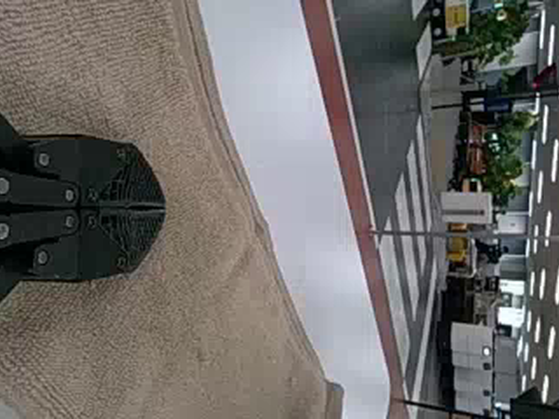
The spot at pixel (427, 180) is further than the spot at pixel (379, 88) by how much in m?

2.29 m

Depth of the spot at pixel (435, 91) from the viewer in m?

6.52 m

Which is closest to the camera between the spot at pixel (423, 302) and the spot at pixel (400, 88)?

the spot at pixel (400, 88)

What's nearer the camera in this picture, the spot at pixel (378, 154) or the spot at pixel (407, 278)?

the spot at pixel (378, 154)

